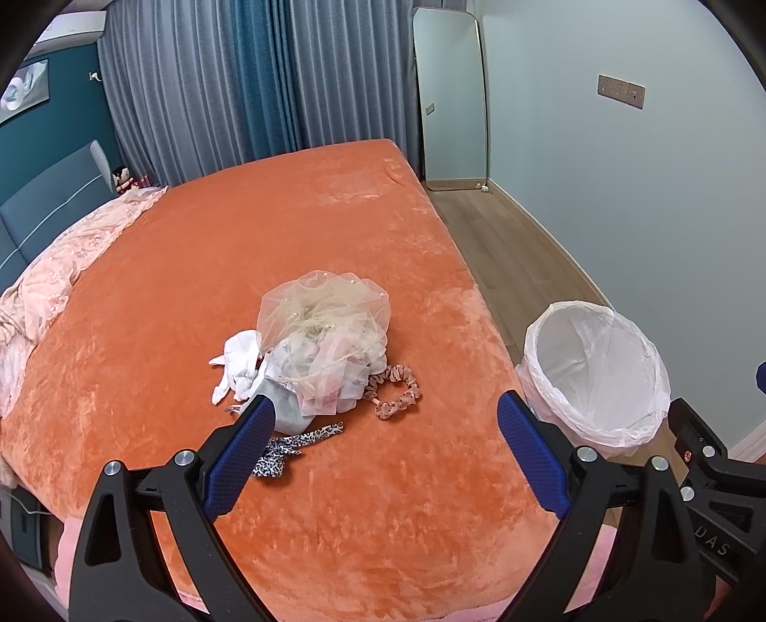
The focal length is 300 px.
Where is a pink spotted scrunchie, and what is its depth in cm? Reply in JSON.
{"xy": [395, 372], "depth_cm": 37.0}
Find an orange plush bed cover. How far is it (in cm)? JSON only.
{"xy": [413, 515], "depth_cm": 24.9}
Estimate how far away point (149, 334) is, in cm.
47.8
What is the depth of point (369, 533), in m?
0.237
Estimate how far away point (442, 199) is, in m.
1.885
